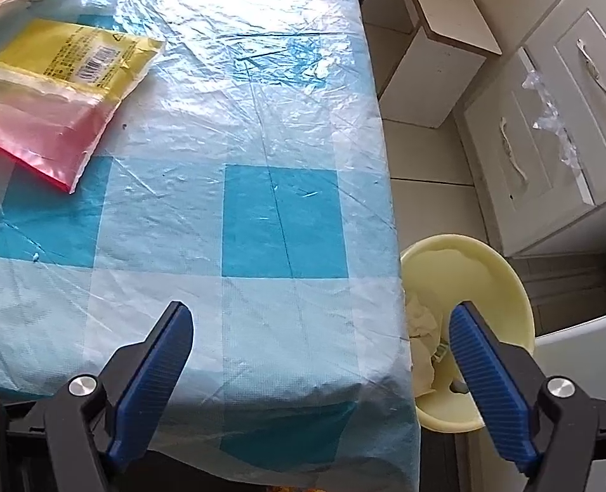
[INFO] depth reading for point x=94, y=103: 6 inches
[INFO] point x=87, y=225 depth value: 6 inches
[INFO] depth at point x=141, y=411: 3 inches
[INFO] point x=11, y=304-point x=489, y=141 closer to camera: Point x=11, y=304
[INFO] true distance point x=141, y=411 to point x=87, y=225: 4 inches
